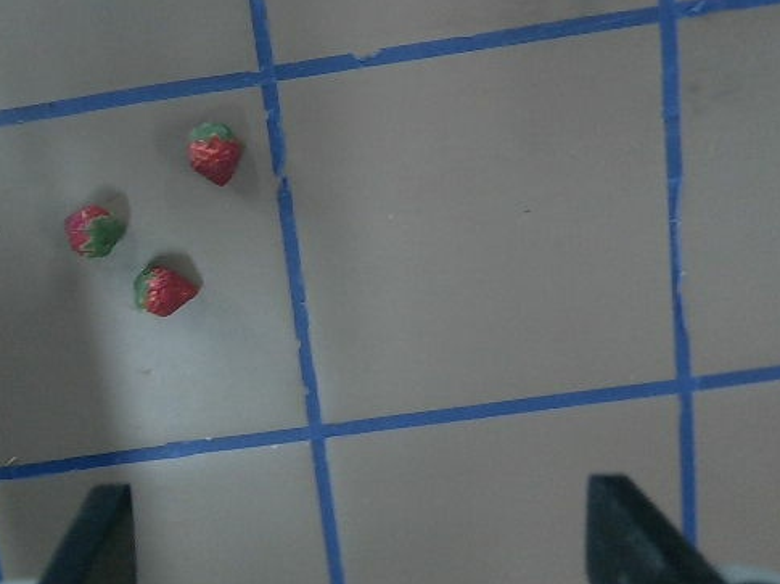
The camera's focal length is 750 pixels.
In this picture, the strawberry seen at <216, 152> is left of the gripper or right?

Left.

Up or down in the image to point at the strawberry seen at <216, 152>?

Up.

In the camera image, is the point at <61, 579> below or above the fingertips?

Below.

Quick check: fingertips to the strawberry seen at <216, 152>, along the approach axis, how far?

29.0 centimeters.

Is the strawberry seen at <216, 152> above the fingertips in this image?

Yes.

